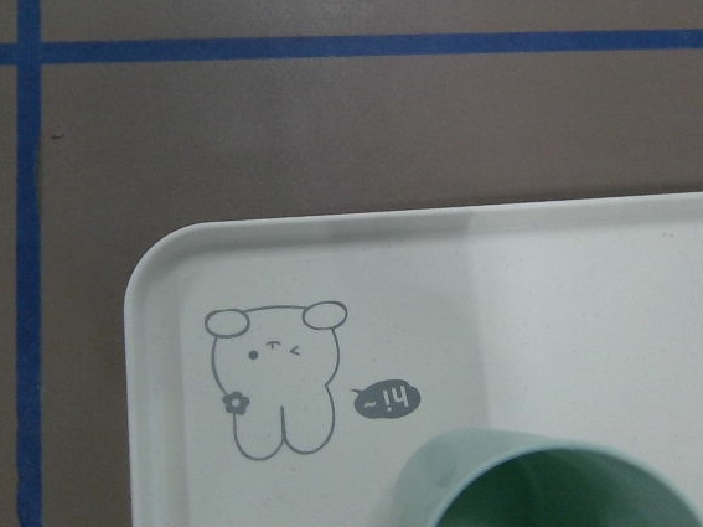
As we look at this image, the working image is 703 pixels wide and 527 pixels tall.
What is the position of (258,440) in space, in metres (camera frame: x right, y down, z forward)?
(-0.039, 0.074, 0.240)

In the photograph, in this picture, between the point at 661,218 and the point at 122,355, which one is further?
the point at 661,218

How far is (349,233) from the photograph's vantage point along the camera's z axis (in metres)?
0.251

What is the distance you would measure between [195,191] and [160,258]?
0.033 meters

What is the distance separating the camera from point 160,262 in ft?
0.785

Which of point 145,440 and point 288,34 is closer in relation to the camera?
point 145,440

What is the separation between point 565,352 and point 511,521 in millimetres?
75

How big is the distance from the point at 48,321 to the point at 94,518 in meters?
0.082

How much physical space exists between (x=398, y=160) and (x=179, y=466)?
0.161 m

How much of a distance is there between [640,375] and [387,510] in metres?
0.128

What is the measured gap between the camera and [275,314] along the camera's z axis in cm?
24.5

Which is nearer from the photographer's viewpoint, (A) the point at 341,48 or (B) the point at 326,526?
(B) the point at 326,526

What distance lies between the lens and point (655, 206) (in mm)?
265

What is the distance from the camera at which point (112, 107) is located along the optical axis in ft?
0.814

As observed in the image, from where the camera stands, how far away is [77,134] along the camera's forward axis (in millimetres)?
246

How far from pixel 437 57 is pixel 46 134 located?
0.580ft

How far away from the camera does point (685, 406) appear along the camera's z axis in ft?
0.851

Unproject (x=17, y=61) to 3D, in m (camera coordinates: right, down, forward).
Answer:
(-0.145, -0.088, 0.246)

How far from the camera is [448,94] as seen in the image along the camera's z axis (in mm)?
264

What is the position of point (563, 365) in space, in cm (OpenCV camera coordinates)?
(9.4, 4.5, 25.6)

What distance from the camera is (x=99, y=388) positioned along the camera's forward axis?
0.238 metres
